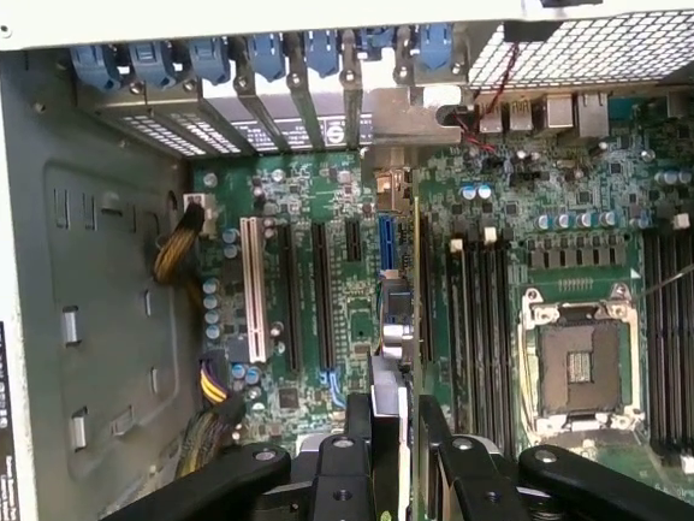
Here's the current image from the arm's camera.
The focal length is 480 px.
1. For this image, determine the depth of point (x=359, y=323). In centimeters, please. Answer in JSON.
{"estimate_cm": 29.2}
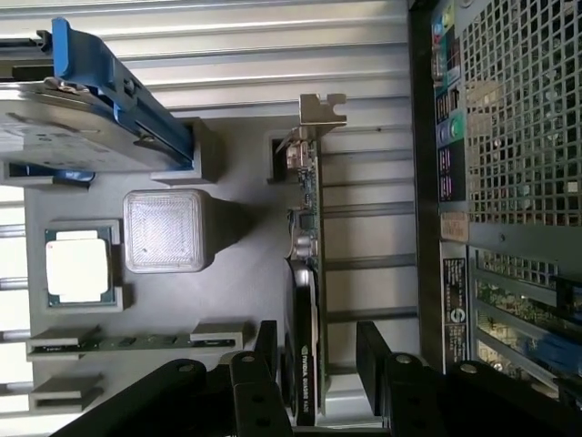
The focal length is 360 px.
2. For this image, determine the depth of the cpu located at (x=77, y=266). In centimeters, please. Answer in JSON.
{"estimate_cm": 24.5}
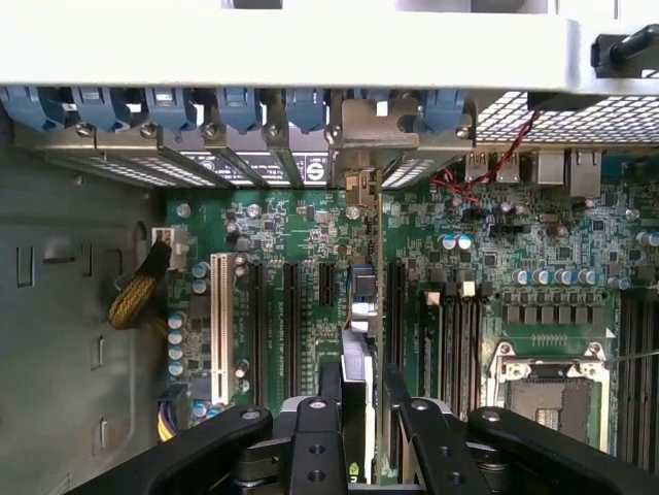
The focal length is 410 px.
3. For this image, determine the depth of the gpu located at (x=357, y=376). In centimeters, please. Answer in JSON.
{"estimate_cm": 12.9}
